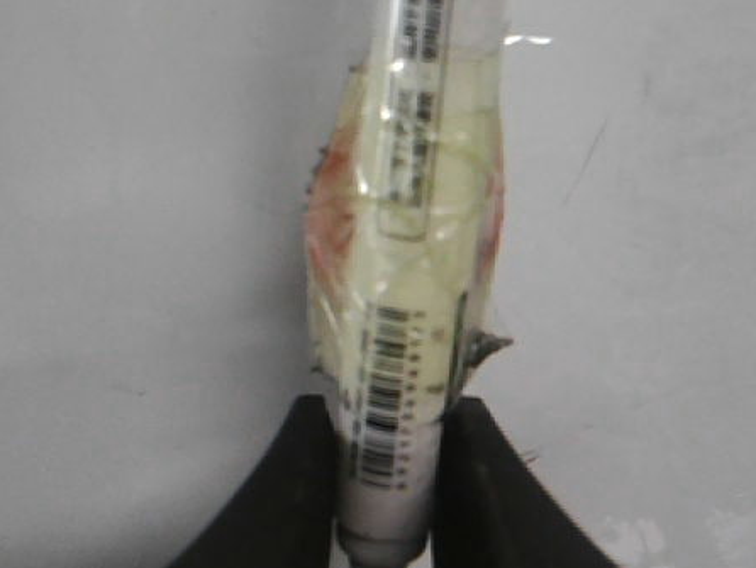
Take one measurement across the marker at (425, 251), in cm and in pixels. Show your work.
True span: about 2.4 cm
Edge pixels: (308, 247), (494, 254)
Span in the image = sqrt((494 - 308)^2 + (254 - 247)^2) = 186 px
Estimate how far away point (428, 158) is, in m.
0.093
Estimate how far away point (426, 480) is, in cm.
10.6
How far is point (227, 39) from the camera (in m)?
0.131
